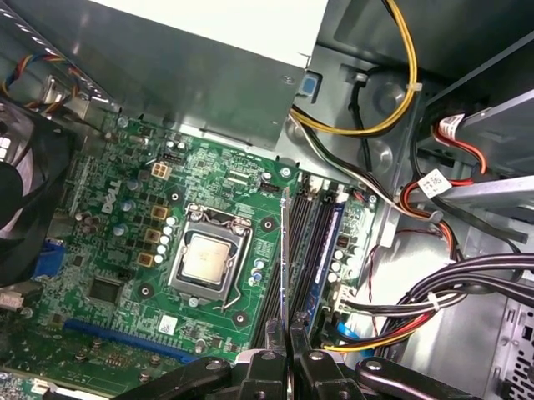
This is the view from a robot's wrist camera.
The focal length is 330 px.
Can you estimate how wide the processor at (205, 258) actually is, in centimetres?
Around 3.2 centimetres, I'd say.
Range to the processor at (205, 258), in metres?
Somewhere near 0.250 metres.
